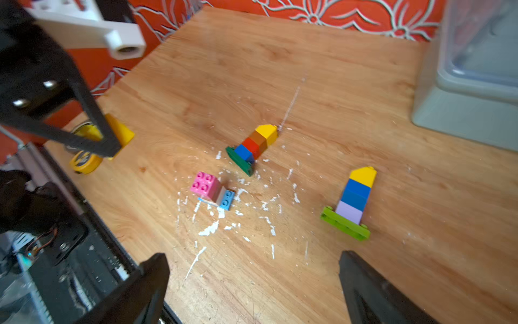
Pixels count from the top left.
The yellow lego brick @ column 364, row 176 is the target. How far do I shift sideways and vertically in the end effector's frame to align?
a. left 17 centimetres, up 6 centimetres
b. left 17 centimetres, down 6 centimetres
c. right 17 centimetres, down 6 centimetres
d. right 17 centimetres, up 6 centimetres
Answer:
c.
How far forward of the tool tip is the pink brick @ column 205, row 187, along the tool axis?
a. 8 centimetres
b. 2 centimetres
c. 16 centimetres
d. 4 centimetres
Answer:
c.
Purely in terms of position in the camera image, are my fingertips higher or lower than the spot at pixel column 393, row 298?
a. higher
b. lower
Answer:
a.
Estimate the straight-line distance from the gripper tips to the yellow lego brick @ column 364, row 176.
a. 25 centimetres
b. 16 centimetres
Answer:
a.
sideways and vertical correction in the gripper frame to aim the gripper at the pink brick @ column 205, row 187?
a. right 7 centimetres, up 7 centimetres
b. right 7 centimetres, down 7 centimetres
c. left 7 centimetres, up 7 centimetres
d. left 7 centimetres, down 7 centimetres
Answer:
d.
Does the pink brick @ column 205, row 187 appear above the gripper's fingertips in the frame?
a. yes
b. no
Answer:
a.
